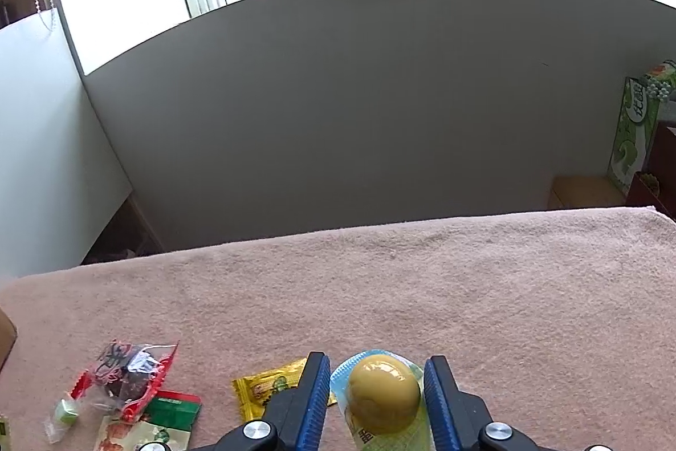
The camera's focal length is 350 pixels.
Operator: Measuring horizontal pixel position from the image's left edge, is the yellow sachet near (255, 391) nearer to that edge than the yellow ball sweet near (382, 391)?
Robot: Yes
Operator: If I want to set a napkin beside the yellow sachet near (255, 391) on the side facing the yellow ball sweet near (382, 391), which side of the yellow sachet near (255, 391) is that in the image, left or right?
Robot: Right
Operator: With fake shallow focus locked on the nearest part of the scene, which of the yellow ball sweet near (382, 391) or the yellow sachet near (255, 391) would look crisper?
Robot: The yellow ball sweet
